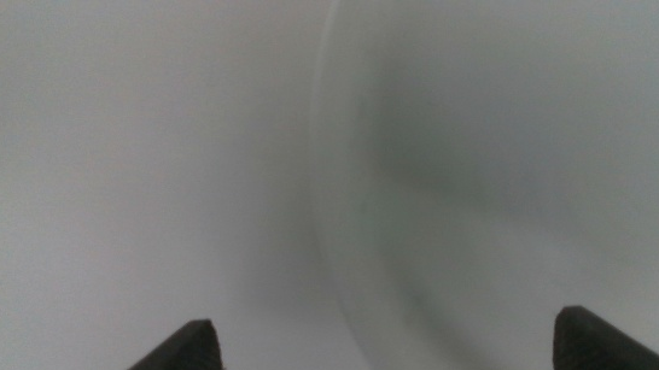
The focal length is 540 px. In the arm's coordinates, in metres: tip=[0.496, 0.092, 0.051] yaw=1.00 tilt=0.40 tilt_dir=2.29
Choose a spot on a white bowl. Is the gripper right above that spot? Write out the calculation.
White bowl: pixel (536, 128)
Going straight down, the gripper lands at: (382, 327)
Gap right in the image ~ 0.044 m
Gap up in the image ~ 0.051 m
Image right, in the arm's axes = (cos(yaw), sin(yaw)) = (cos(1.00), sin(1.00)) = (0.540, 0.841)
Image up, in the arm's axes = (-sin(yaw), cos(yaw)) = (-0.841, 0.540)
Move = gap right * image right + gap up * image up = 0.044 * (0.540, 0.841) + 0.051 * (-0.841, 0.540) = (-0.019, 0.065) m
Target = tip + move = (0.496, 0.092) + (-0.019, 0.065) = (0.477, 0.157) m
Length of the move = sqrt((-0.019)**2 + 0.065**2) = 0.068 m
Lined up (within 0.02 m)? 0.068 >= 0.02, so no
